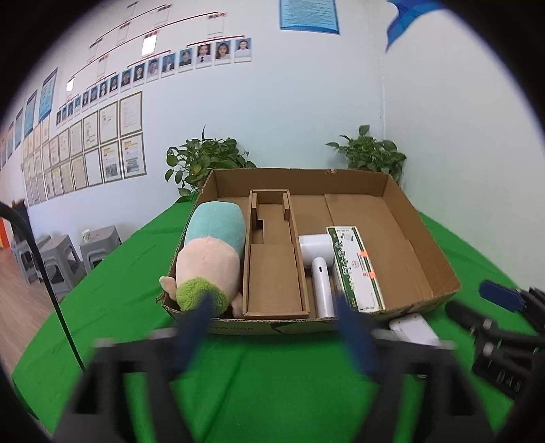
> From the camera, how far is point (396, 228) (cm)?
43.3 cm.
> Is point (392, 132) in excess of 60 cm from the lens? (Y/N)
Y.
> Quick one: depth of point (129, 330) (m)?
0.254 m.
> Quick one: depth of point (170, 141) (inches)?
46.3 in.
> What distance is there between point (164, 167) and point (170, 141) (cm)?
18.3 cm.
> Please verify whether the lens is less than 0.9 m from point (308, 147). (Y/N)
N.
